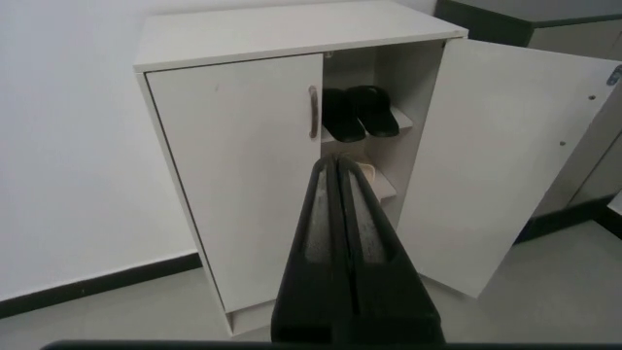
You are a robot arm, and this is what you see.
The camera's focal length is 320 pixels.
Estimate how far from the lens the spot at column 421, row 127 is.
Answer: 515 millimetres
Let me know the depth of the spot at column 89, row 225.
Answer: 647 millimetres
what is distance of the spot at column 277, row 89 to the camera
Answer: 364 millimetres
I need to know: is the spot at column 538, row 254 nearer the camera than the spot at column 182, row 57 is? True or false?
Answer: false
